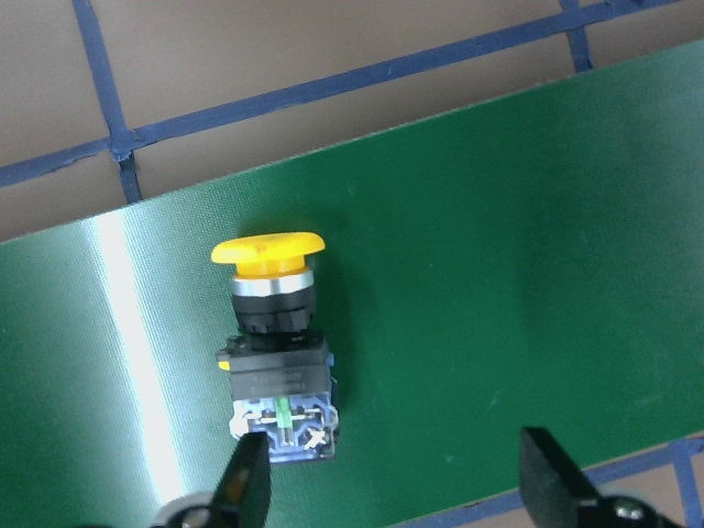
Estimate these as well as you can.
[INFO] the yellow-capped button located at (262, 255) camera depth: 0.178 metres
